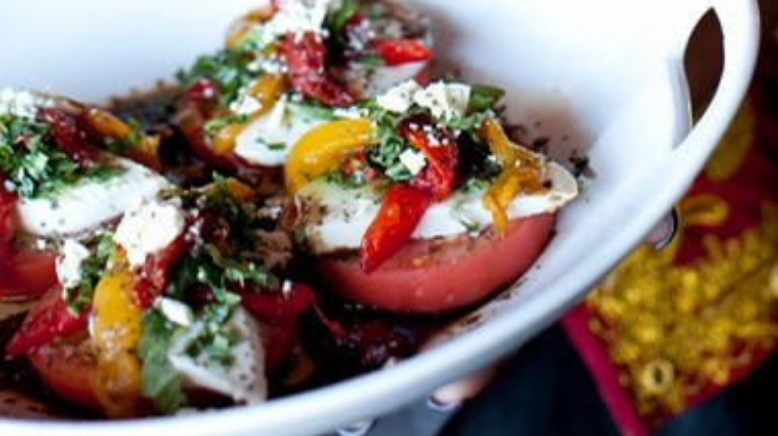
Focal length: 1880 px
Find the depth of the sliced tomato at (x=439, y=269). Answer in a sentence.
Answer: In camera coordinates, the sliced tomato at (x=439, y=269) has a depth of 56.5 cm.
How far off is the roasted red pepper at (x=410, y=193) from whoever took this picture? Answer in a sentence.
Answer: From the viewpoint of this photo, the roasted red pepper at (x=410, y=193) is 57.4 cm away.
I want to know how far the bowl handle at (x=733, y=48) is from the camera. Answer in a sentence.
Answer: Relative to the camera, the bowl handle at (x=733, y=48) sits at a depth of 55.1 cm.
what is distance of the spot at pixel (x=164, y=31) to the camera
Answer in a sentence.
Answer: Looking through the camera, the spot at pixel (x=164, y=31) is about 70.4 cm away.
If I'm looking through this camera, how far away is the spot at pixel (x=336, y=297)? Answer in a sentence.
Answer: The camera is separated from the spot at pixel (x=336, y=297) by 58.4 cm.
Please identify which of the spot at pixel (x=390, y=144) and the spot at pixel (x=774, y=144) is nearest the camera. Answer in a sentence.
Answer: Looking at the spot at pixel (x=390, y=144) and the spot at pixel (x=774, y=144), what sits nearer the lens is the spot at pixel (x=390, y=144).
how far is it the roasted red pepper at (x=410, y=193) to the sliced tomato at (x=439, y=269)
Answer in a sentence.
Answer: distance from the roasted red pepper at (x=410, y=193) to the sliced tomato at (x=439, y=269) is roughly 2.5 cm
